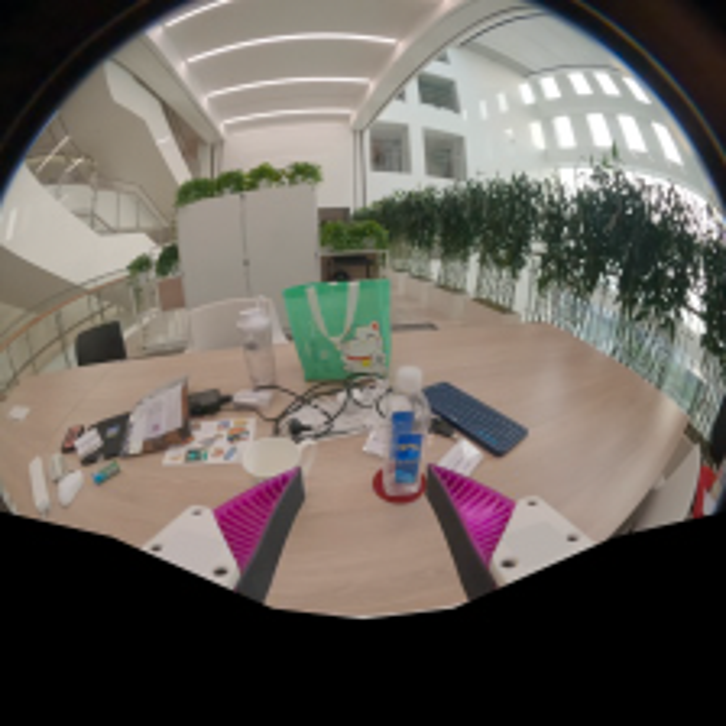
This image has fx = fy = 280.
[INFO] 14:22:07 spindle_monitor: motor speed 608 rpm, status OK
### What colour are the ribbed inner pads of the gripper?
The ribbed pads are bright magenta.

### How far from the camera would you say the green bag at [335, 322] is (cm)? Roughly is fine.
70 cm

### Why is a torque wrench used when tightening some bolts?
It lets you tighten a bolt to a set torque so that it is neither too loose nor too tight.

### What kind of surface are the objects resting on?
A light wooden table

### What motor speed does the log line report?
608 rpm

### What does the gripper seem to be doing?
It seems to be reaching with open fingers towards a clear bottle, perhaps to pick it up.

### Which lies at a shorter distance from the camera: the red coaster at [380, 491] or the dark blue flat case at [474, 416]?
the red coaster

